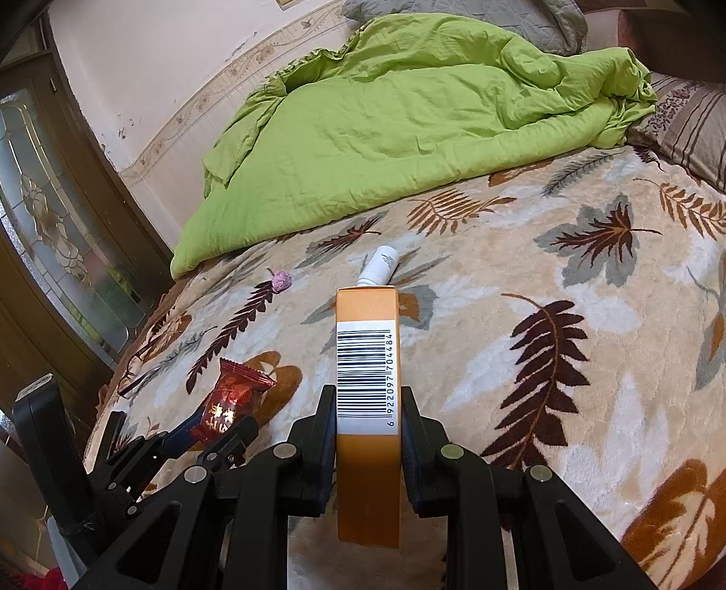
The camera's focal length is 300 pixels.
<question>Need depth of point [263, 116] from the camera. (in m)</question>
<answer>About 0.629m.</answer>
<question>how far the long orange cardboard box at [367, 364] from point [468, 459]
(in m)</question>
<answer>About 0.050m.</answer>
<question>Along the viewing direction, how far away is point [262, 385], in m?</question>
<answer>About 0.204m.</answer>
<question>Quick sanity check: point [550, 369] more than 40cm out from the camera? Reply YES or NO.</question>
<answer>NO.</answer>
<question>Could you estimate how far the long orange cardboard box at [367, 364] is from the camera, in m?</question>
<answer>About 0.106m.</answer>
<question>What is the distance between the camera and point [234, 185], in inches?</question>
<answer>About 25.2in.</answer>
